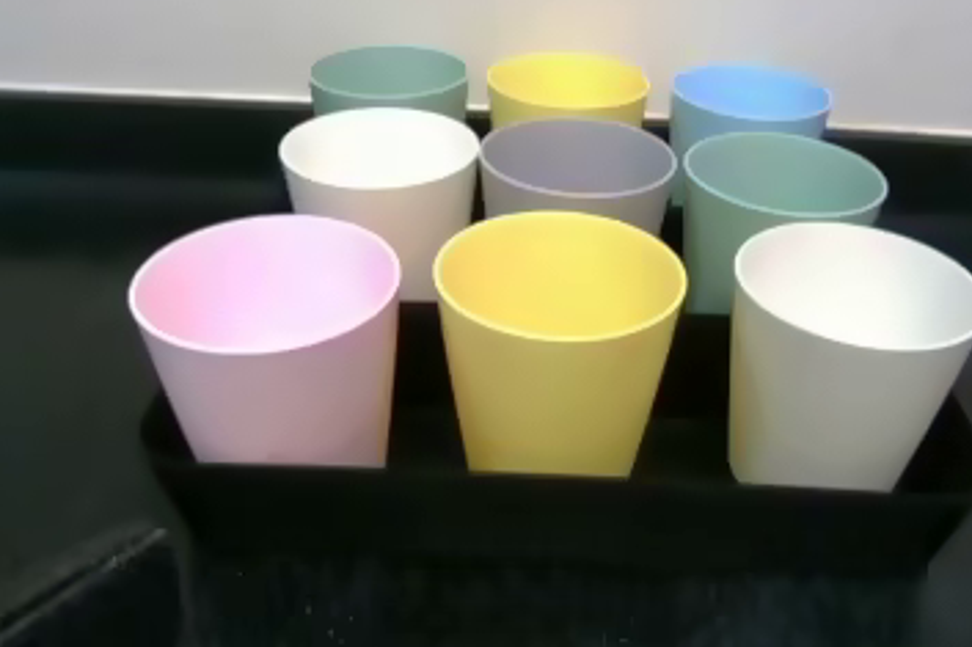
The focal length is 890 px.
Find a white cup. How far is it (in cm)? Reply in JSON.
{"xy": [860, 304], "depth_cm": 32.3}
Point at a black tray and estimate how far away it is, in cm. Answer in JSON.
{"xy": [670, 521], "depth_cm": 28.3}
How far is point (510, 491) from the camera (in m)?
0.27
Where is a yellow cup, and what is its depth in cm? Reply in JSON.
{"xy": [560, 282], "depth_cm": 31.1}
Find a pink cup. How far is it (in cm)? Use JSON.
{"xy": [265, 293], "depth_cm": 29.8}
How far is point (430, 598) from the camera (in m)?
0.29
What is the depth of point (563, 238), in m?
0.30
